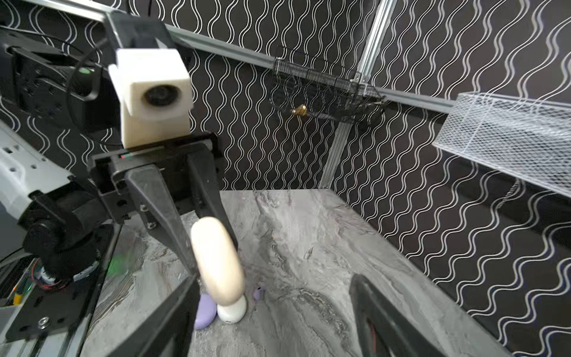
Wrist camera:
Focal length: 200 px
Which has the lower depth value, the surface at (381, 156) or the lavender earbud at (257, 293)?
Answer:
The lavender earbud at (257, 293).
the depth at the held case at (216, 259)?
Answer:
11.8 cm.
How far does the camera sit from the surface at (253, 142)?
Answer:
I'd say 70.1 cm.
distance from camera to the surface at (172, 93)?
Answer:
Its depth is about 11.8 cm.
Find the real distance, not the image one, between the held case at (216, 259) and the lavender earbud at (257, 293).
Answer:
Looks like 30.3 cm.
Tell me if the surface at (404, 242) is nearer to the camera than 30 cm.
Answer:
No
